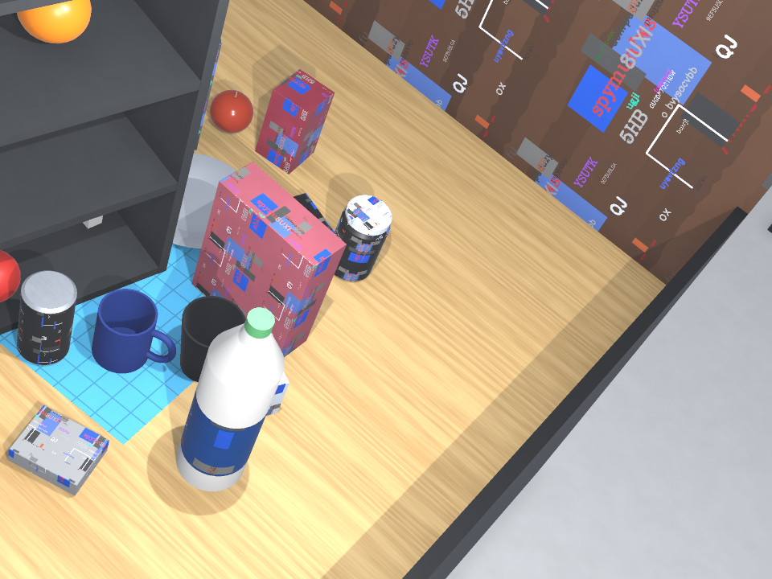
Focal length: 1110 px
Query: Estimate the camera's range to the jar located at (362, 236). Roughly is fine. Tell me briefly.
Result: It's roughly 1.6 m from the lens.
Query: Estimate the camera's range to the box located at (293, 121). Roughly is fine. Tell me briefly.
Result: It's roughly 1.7 m from the lens.
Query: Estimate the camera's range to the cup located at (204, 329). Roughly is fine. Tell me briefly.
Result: It's roughly 1.5 m from the lens.
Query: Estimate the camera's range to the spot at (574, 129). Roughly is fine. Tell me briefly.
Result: It's roughly 1.8 m from the lens.
